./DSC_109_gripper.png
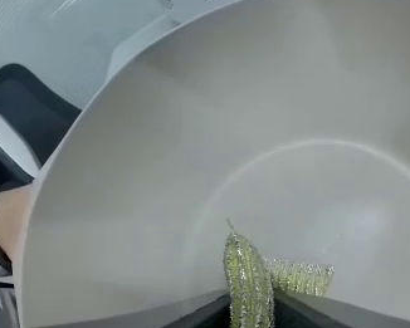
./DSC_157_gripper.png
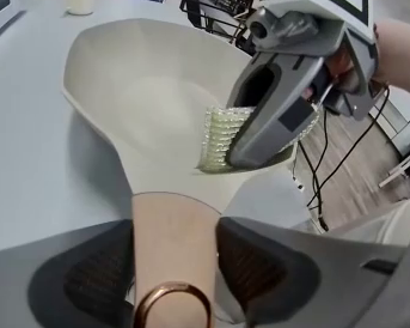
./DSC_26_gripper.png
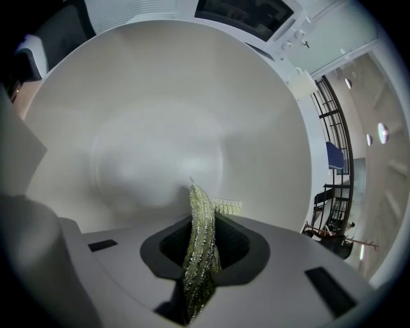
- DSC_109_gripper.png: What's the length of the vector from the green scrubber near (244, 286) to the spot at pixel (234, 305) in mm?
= 11
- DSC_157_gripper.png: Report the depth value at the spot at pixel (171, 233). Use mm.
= 92
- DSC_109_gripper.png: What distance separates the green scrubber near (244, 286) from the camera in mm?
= 77
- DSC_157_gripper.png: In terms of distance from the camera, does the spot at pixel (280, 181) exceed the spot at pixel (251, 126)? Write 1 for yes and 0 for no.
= 1
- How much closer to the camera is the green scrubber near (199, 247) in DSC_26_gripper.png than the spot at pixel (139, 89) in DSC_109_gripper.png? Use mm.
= 53
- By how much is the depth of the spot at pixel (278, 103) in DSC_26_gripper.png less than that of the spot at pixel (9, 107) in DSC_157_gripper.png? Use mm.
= 65
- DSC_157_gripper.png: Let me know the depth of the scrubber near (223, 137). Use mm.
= 141
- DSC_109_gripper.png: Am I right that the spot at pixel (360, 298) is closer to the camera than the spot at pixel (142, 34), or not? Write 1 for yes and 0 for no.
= 1
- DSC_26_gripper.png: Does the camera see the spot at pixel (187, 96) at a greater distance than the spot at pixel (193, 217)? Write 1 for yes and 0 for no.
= 1
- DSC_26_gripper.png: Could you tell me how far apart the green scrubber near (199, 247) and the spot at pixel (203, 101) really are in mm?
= 168
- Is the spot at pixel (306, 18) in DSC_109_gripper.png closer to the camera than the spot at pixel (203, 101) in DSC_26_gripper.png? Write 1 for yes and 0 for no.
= 1
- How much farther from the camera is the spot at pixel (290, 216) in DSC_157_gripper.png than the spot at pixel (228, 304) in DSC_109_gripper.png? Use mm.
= 184
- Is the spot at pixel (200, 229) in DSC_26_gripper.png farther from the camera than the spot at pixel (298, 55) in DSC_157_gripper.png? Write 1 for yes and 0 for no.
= 0
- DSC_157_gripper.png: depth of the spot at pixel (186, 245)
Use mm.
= 91
